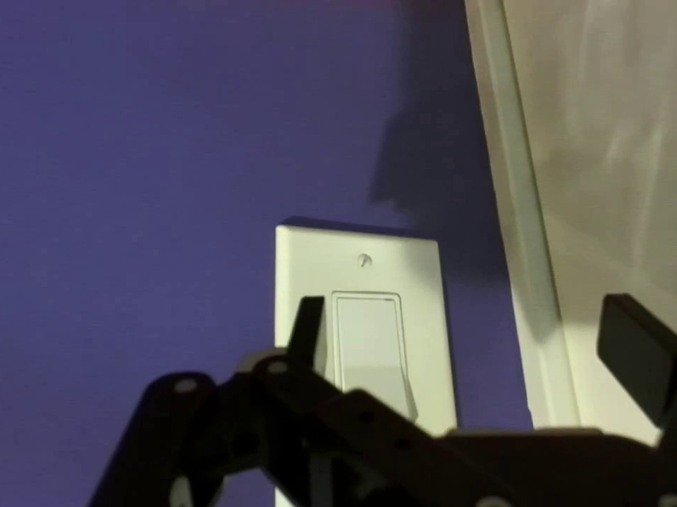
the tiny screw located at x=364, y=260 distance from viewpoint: 23 centimetres
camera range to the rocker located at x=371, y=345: 22 centimetres
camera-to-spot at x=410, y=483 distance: 7 centimetres
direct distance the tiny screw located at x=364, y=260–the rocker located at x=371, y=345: 4 centimetres
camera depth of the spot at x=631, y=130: 21 centimetres
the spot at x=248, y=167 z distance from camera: 23 centimetres
